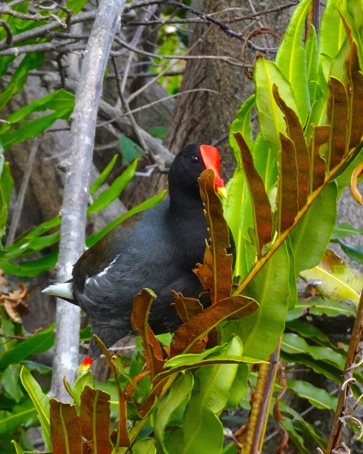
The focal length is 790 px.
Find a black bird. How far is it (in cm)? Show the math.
Position in the image: (146, 256)
Edges: (88, 354), (219, 156)
Size in the image = sqrt((219 - 88)**2 + (354 - 156)**2) = 237 px
True size ~ 21.0 cm
Depth = focal length * true size / size in the image = 790 * 21.0 / 237 = 70.0 cm
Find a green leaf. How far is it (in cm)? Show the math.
Position in the image: (268, 310)
Edges: (250, 355), (285, 243)
Size in the image = sqrt((285 - 250)**2 + (355 - 243)**2) = 117 px
True size ~ 7.6 cm
Depth = focal length * true size / size in the image = 790 * 7.6 / 117 = 51.3 cm
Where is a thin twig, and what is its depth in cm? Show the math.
Position in the image: (172, 56)
Edges: (112, 51), (241, 64)
Size in the image = sqrt((241 - 112)**2 + (64 - 51)**2) = 130 px
True size ~ 14.7 cm
Depth = focal length * true size / size in the image = 790 * 14.7 / 130 = 89.3 cm
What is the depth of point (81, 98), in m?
0.69
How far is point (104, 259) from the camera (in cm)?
74.7
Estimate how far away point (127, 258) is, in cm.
70.3
